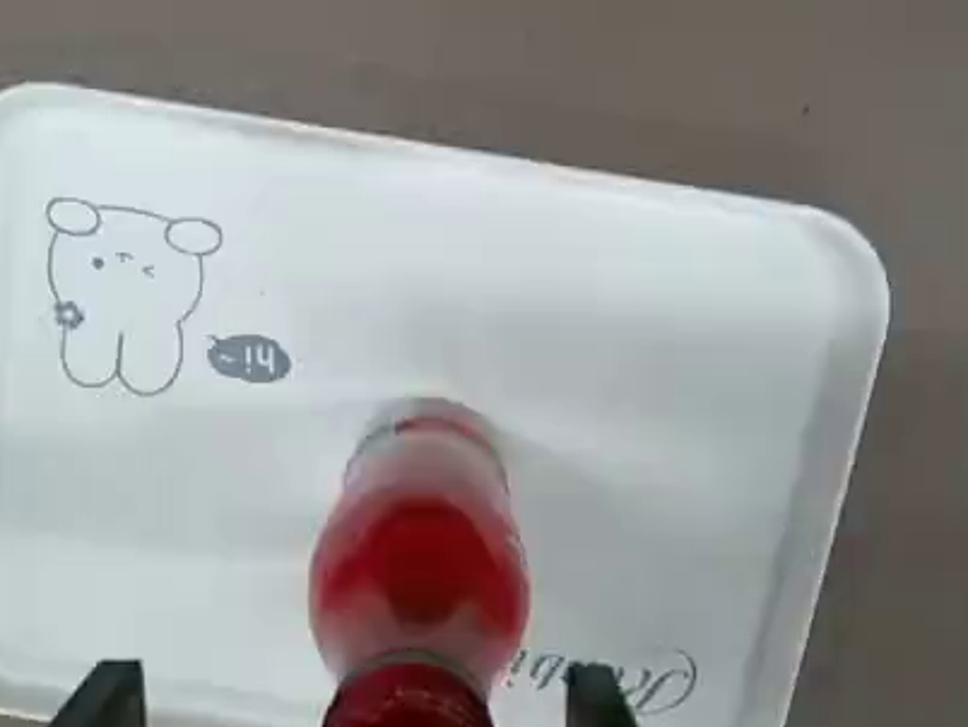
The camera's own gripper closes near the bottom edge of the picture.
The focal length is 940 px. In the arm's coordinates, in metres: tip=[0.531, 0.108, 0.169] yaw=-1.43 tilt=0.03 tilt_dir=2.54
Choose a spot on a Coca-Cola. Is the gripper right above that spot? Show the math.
Coca-Cola: at (417, 571)
Where the gripper would land: (359, 694)
Offset right in the image ≈ 0.009 m
Offset up in the image ≈ 0.008 m
Image right, in the arm's axes = (cos(yaw), sin(yaw)) = (cos(-1.43), sin(-1.43)) = (0.140, -0.990)
Image up, in the arm's axes = (-sin(yaw), cos(yaw)) = (0.990, 0.140)
Move = offset right × image right + offset up × image up = 0.009 × (0.140, -0.990) + 0.008 × (0.990, 0.140) = (0.009, -0.008) m
New position = tip + move = (0.531, 0.108) + (0.009, -0.008) = (0.540, 0.100) m
Distance to move = √(0.009² + (-0.008)²) = 0.012 m
Lined up (within 0.02 m)? 0.012 < 0.02, so yes
